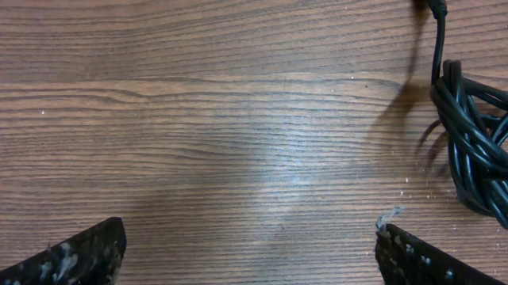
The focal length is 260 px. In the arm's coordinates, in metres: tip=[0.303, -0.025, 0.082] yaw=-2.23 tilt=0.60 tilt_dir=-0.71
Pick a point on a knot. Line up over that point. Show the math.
Knot: pixel (471, 152)
Spot straight below the gripper: (248, 208)
Gap right in the picture: about 0.120 m
Gap up in the picture: about 0.035 m
Picture right, in the arm's axes = (cos(yaw), sin(yaw)) = (cos(-2.23), sin(-2.23)) = (-0.612, -0.790)
Picture up, in the arm's axes = (-sin(yaw), cos(yaw)) = (0.790, -0.612)
Move = gap right * picture right + gap up * picture up = 0.120 * (-0.612, -0.790) + 0.035 * (0.790, -0.612) = (-0.046, -0.116) m
Goal = tip + move = (0.303, -0.025) + (-0.046, -0.116) = (0.257, -0.141) m
Distance to move = sqrt((-0.046)^2 + (-0.116)^2) = 0.125 m
Lined up before the move (within 0.02 m)? 0.125 >= 0.02, so no
